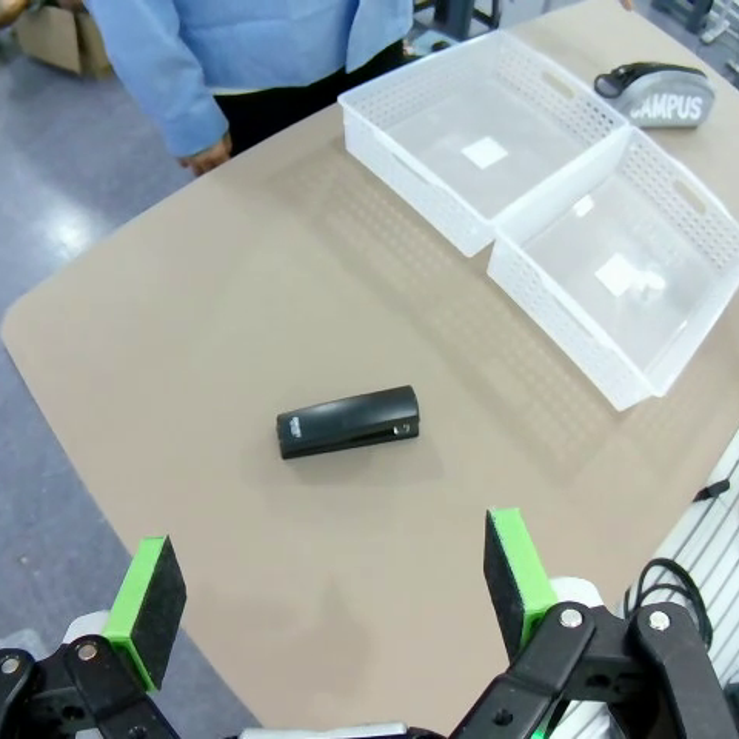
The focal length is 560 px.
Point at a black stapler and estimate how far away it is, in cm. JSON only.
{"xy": [348, 424], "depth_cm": 43.6}
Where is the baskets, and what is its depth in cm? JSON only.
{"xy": [402, 176], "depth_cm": 53.7}
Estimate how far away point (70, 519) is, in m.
1.36
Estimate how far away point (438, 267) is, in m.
0.54
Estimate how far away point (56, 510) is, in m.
1.37
